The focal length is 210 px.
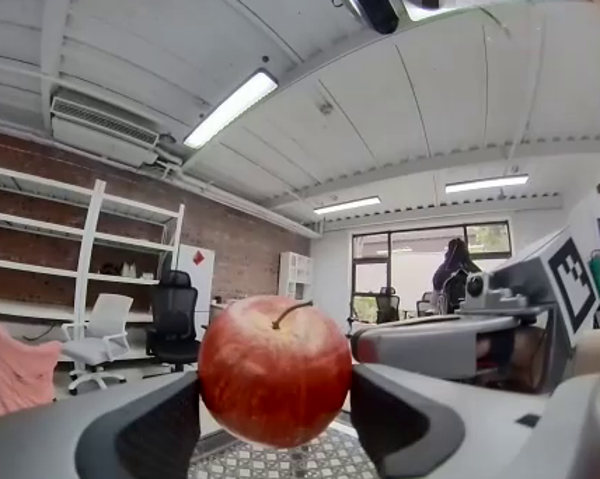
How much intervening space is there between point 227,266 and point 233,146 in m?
1.847

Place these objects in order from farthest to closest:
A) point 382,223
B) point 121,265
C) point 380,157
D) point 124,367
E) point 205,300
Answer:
1. point 382,223
2. point 380,157
3. point 205,300
4. point 121,265
5. point 124,367

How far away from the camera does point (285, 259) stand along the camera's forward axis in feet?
14.230

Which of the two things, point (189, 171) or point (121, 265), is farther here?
point (189, 171)

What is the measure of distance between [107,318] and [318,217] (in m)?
4.353

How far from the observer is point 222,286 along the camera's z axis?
3110 millimetres

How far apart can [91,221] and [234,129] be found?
1.637m

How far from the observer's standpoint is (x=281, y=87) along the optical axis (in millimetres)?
1502

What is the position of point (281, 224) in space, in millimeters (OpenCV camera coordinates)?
(-385, -311, 4393)

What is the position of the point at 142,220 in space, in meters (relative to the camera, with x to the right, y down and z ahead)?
(-1.934, -0.295, 2.194)

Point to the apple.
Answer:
[275,371]

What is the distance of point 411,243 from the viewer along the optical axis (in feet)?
14.397

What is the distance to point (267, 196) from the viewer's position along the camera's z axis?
3.893 meters

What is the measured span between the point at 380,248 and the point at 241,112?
4.058 meters

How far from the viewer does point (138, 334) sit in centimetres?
180.8

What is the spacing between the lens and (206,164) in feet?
9.088

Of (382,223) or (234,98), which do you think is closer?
(234,98)

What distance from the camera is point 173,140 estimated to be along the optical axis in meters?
1.747
